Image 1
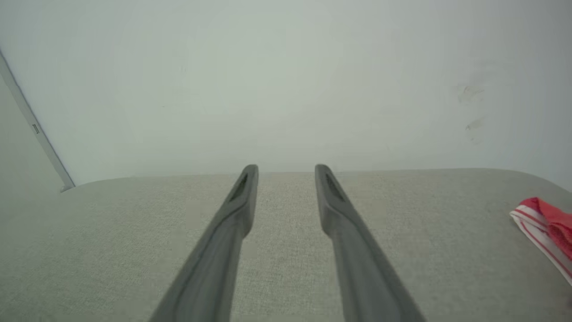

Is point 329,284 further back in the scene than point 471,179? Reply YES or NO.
NO.
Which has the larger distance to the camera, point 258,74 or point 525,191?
Point 258,74.
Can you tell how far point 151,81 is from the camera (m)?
0.644 m.
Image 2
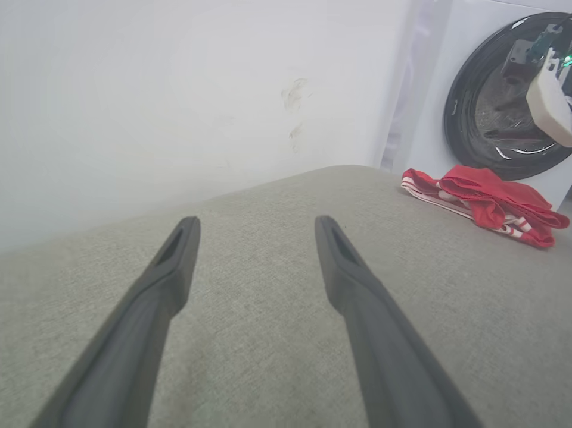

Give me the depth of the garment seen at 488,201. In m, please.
0.371 m.
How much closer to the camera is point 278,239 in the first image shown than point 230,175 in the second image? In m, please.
0.361 m.
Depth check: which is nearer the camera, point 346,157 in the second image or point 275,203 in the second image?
Point 275,203 in the second image.
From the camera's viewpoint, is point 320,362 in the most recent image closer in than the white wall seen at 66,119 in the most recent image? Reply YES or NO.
YES.
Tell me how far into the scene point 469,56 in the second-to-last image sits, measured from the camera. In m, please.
0.470 m.
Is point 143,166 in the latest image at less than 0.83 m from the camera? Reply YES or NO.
YES.
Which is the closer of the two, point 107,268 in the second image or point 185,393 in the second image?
Point 185,393 in the second image.
